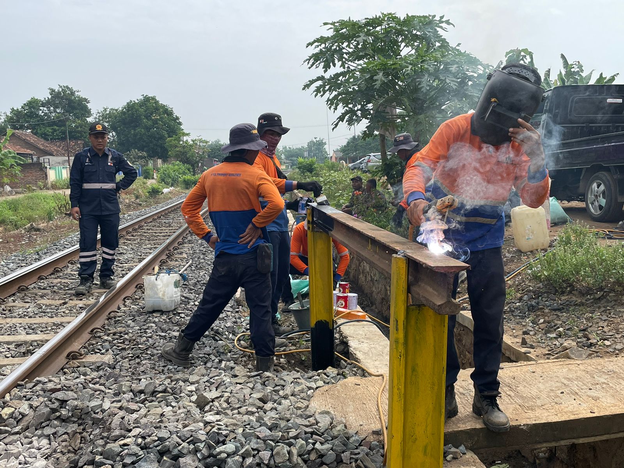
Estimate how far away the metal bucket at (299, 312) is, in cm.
544.1
